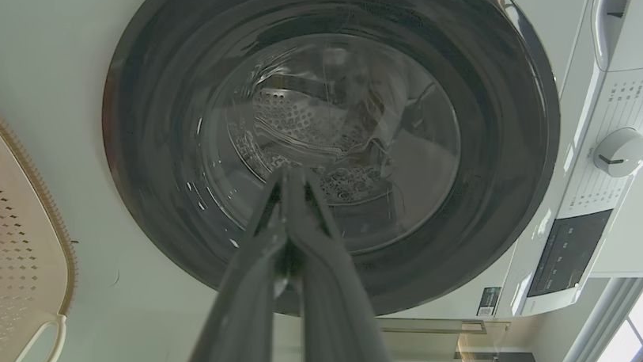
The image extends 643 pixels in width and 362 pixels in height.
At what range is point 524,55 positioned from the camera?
362mm

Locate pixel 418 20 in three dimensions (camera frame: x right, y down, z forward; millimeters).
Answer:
(90, -148, 360)

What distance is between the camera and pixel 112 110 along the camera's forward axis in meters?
0.40

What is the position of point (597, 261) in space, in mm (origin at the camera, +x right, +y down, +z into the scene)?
(401, 117, 592)

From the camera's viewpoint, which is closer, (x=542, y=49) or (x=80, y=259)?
(x=542, y=49)

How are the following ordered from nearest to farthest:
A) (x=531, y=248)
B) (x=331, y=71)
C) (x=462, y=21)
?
(x=462, y=21)
(x=331, y=71)
(x=531, y=248)

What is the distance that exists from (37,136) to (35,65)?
0.10 m

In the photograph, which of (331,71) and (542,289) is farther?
(542,289)

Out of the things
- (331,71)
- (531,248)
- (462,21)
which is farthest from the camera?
(531,248)

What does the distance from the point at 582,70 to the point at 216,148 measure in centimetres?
40.7

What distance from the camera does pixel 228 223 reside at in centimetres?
52.6

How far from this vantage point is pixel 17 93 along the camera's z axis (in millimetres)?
423

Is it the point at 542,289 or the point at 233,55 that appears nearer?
the point at 233,55

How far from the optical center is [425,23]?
35.9cm

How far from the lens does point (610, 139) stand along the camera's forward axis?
0.46m

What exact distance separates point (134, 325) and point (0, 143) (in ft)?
2.10

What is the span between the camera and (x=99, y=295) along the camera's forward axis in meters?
0.63

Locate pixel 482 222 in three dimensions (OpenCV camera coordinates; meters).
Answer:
(0.183, 0.047, 0.461)

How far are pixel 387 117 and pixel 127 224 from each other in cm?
38.9

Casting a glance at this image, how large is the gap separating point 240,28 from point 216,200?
0.23 meters

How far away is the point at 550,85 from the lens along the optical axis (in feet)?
1.25

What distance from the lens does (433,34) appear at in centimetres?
36.6

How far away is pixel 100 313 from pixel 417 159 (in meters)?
0.61
